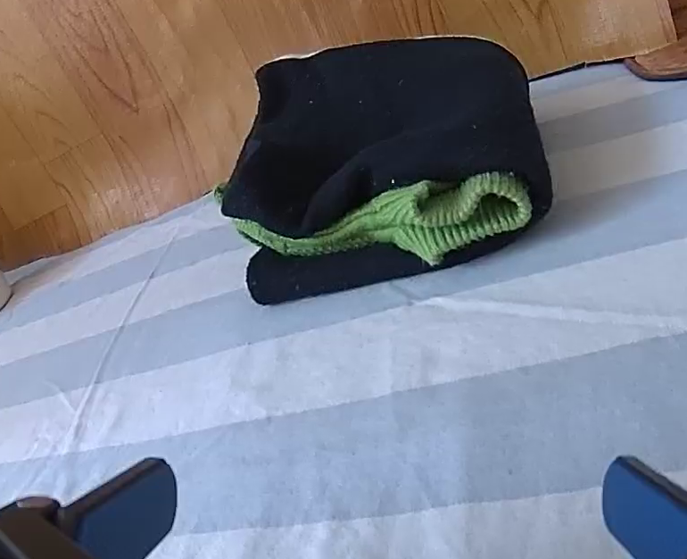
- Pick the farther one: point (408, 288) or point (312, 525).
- Point (408, 288).
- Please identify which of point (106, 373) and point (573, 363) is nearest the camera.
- Point (573, 363).
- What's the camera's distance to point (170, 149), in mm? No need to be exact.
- ~636mm.
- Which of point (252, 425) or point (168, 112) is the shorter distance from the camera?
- Point (252, 425).
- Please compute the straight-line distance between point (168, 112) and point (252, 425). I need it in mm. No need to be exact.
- ~410mm.
